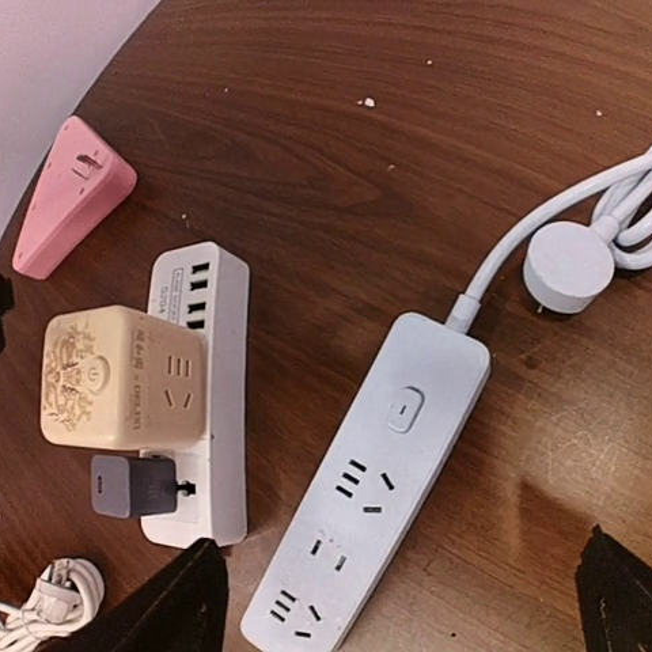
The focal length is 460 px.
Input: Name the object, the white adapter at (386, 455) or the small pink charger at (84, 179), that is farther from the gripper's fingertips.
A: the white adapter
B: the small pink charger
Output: B
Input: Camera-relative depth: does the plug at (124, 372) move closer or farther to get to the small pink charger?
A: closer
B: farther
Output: B
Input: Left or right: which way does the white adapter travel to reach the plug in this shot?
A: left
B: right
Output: A
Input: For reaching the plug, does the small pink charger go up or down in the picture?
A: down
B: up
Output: A
